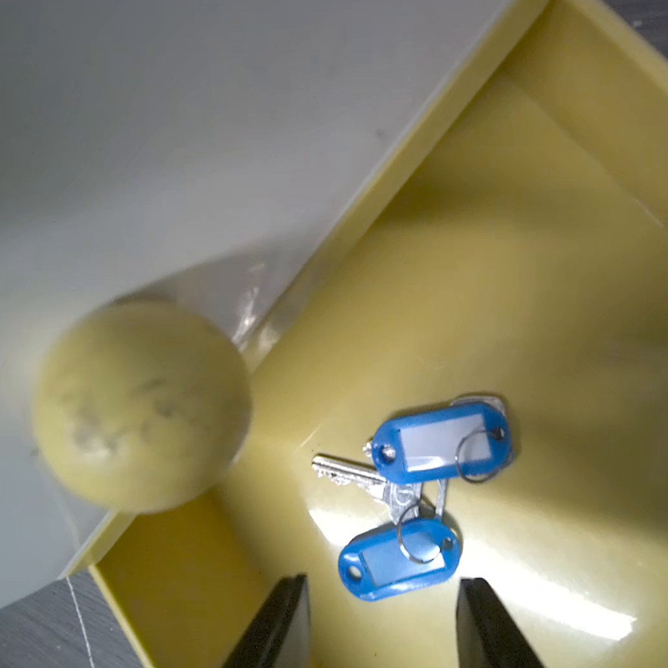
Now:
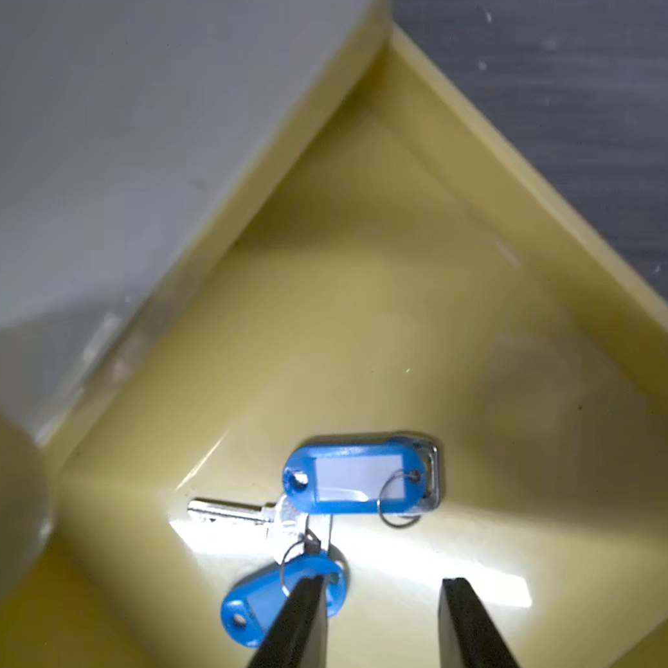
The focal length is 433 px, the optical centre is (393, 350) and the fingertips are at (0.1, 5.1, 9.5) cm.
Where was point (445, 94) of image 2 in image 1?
[626, 43]
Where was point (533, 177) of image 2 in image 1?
out of view
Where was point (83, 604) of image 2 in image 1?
[225, 540]
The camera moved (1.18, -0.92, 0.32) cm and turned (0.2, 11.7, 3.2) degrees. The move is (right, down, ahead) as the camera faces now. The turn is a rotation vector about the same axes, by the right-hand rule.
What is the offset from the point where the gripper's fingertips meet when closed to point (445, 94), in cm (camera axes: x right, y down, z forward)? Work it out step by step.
Same point in image 1: (626, 43)
Lens distortion: small
Without the rotation = (626, 43) rotated by (-0.2, -11.7, -3.2) degrees = (506, 60)
Disparity in x = 506 − 445 = 61 px
Pixels from centre = 506 − 393 = 113 px
Depth = (focal length × move right − pixels from centre × move ahead) / disparity = (433 × 1.18 − 113 × 0.32) / 61 = (510.94 − 36.16) / 61 = 474.78 / 61 = 7.8 cm
Right of the camera ≈ 0.9 cm
Down from the camera ≈ -4.3 cm
Offset = (right, down, depth) − fingertips = (0.9, -4.3, 7.8) − (0.1, 5.1, 9.5) = (0.8, -9.4, -1.7) cm
Would the fingertips close on that exact spot? no
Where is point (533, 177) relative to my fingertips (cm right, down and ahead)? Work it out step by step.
Same point in image 1: out of view, so can't triangulate
Depth ≈ 8.0 cm
Right of the camera ≈ 2.6 cm
Down from the camera ≈ -3.0 cm
Offset = (right, down, depth) − fingertips = (2.6, -3.0, 8.0) − (0.1, 5.1, 9.5) = (2.5, -8.1, -1.5) cm
Would the fingertips close on that exact spot? no
